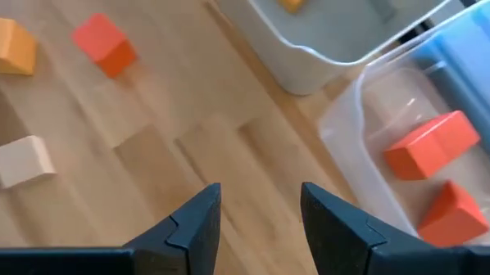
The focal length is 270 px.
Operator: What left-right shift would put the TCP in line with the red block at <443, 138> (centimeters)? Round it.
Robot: Best guess: 15 cm right.
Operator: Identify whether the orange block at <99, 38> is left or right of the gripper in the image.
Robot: For the orange block at <99, 38>, it's left.
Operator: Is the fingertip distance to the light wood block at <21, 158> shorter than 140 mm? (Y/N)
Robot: N.
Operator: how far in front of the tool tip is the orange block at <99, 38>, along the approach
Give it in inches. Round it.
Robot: Still 4 in.
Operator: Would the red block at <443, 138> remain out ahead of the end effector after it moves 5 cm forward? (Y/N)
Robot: Y.
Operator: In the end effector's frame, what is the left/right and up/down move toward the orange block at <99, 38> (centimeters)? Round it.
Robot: Shift 11 cm left and 6 cm up.
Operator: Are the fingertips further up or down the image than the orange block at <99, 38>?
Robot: In the image, the fingertips appear further down.
